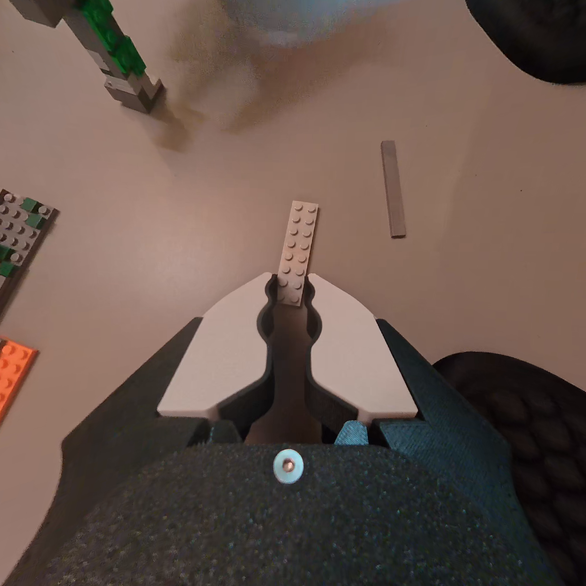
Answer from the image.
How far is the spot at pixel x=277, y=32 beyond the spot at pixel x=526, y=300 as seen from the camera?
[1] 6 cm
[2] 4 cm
2
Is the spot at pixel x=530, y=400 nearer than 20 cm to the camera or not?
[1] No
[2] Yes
2
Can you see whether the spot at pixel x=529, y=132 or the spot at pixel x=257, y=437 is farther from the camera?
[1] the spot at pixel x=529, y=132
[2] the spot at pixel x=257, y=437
1
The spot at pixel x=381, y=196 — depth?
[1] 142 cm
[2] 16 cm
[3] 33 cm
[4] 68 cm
2
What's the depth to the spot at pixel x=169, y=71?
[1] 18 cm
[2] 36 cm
1
